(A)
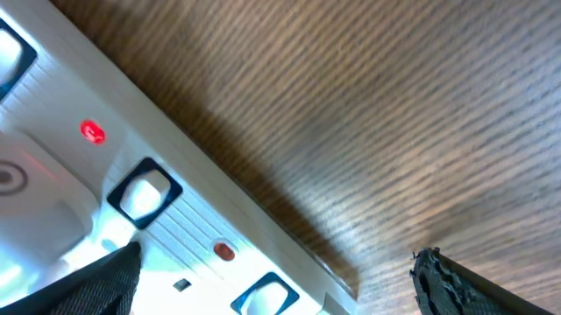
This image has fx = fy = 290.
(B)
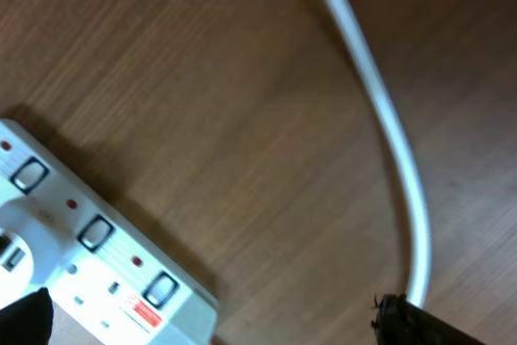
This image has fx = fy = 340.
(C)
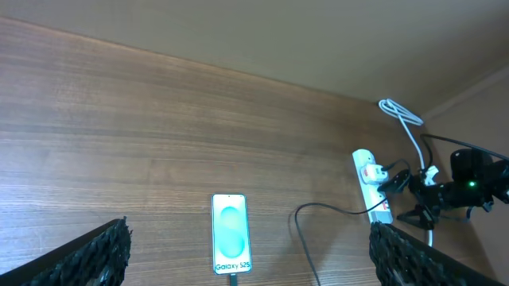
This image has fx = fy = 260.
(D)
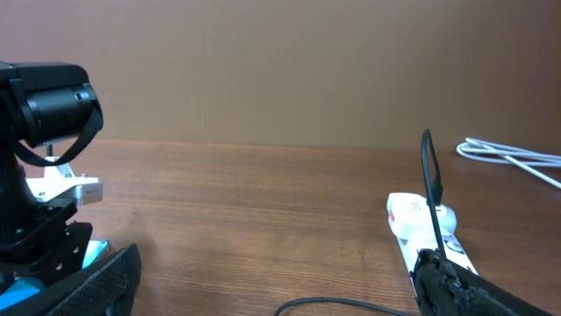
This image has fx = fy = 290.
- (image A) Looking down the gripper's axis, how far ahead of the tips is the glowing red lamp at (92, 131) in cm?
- Something like 0.6 cm.
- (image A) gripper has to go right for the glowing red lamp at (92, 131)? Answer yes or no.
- No.
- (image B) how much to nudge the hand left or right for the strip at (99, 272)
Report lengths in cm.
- I'd say 7.3 cm left.
